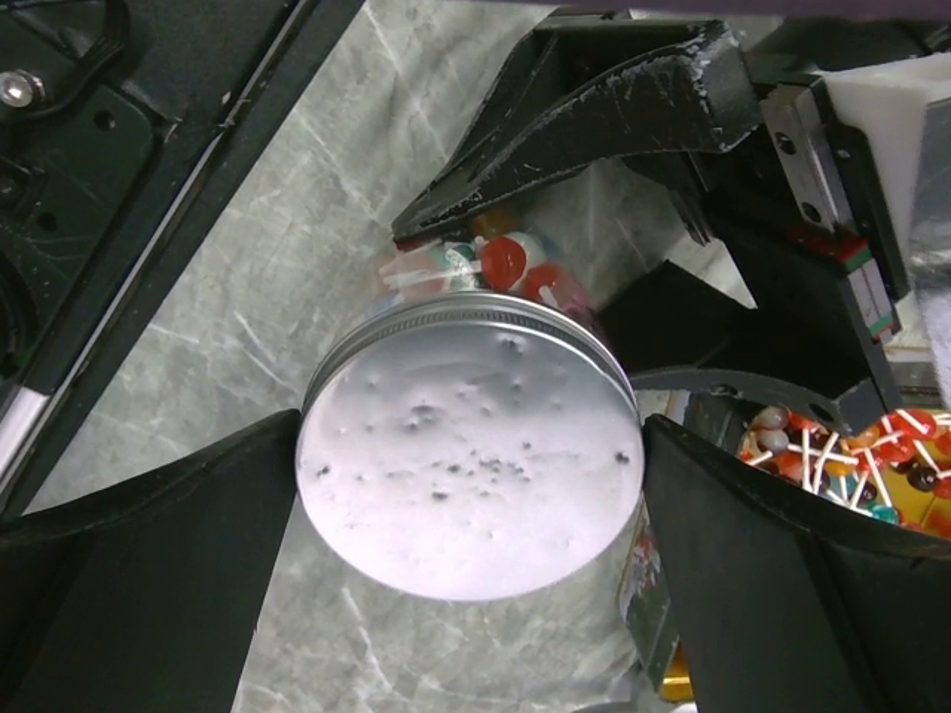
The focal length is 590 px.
width of the silver lid?
To grasp the silver lid, the gripper must open about 7.9 cm.

